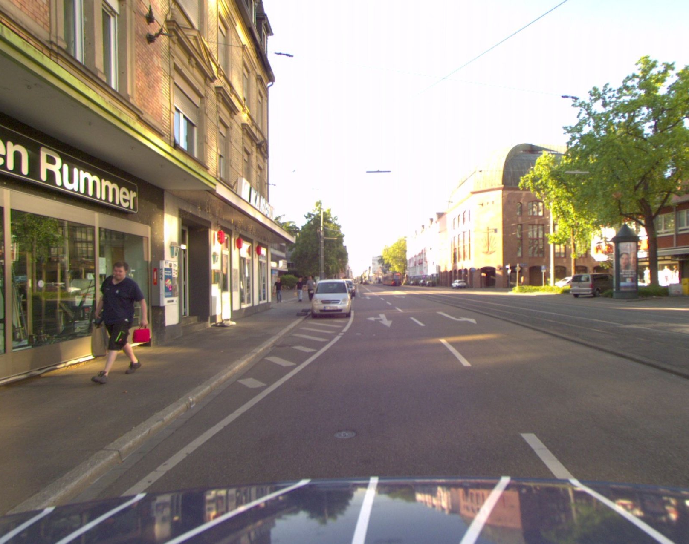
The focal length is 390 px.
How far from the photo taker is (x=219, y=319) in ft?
44.6

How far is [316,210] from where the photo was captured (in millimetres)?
65371

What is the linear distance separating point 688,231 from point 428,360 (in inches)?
1415

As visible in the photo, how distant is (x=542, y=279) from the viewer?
63.2 m

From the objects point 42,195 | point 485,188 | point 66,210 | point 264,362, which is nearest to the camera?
point 42,195

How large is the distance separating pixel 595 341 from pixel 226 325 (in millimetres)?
10599

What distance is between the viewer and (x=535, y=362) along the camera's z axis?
7019 mm

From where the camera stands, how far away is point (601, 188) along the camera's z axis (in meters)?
26.6

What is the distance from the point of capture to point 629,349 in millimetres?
7531

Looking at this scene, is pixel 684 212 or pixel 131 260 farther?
pixel 684 212

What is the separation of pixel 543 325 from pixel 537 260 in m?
54.8

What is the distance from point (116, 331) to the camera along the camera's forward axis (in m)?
6.06

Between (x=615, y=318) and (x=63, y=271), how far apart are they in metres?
16.2

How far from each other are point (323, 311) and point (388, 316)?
309 centimetres

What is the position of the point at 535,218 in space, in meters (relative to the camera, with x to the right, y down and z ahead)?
(31.06, -8.53, 60.42)

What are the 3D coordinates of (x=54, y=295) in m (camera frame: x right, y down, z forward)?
(-5.25, 0.44, 7.56)

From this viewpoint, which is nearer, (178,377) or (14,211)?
(14,211)

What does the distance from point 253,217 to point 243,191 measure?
90cm

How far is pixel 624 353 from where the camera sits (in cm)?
709

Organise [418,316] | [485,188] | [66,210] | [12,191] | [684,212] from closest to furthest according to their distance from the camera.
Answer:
1. [12,191]
2. [66,210]
3. [418,316]
4. [684,212]
5. [485,188]

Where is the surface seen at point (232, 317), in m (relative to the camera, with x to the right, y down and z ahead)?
(-4.13, 1.72, 14.97)

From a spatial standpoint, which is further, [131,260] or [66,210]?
[131,260]

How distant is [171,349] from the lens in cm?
938
